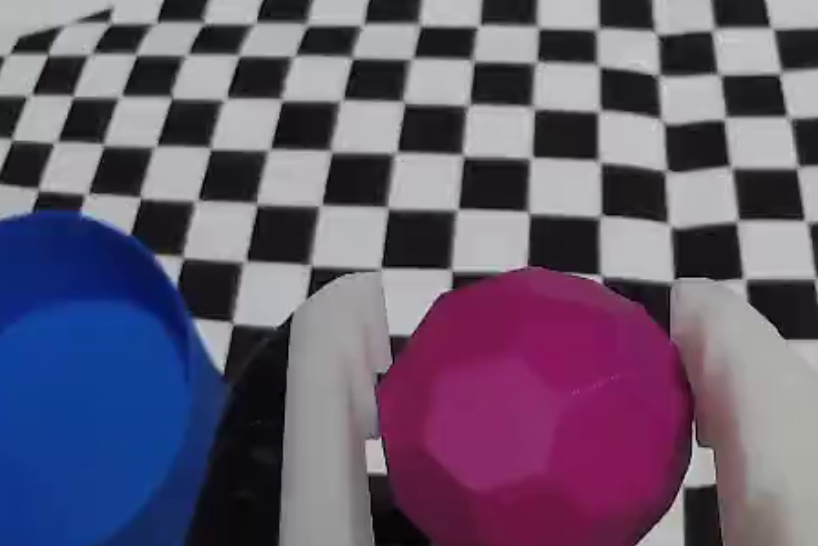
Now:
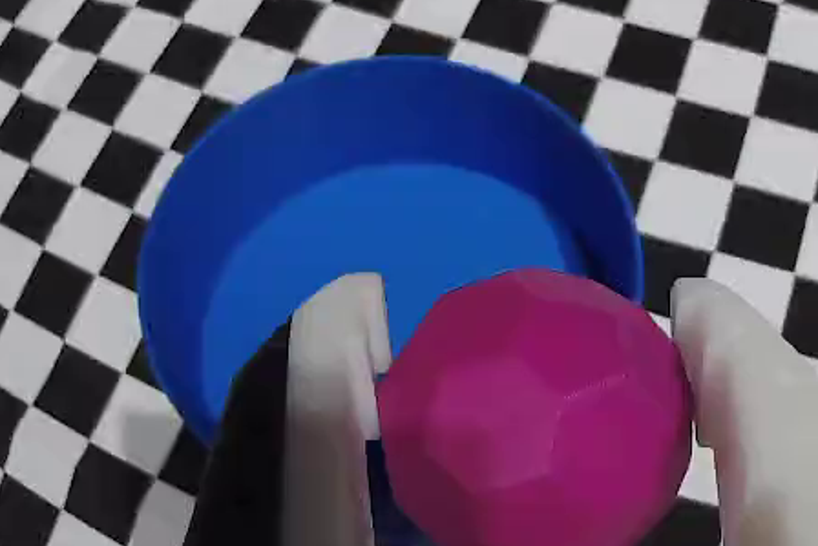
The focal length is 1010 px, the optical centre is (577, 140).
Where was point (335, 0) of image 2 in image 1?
[0, 184]
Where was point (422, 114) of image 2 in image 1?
[57, 263]
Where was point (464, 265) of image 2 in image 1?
[116, 382]
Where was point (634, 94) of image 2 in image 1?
[230, 212]
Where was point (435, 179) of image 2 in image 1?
[86, 317]
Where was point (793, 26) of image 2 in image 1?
[362, 120]
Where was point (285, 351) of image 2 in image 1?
on the gripper
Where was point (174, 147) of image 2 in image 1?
out of view
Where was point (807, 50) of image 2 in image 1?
[376, 138]
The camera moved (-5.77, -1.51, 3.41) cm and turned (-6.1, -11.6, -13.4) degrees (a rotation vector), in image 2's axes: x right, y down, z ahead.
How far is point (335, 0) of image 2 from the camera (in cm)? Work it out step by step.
Match in image 1: (0, 184)
Lens distortion: too large to triangulate
Estimated depth ~ 27.8 cm
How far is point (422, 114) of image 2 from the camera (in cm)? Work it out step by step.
Match in image 1: (57, 263)
Lens distortion: too large to triangulate
Estimated depth ~ 23.2 cm
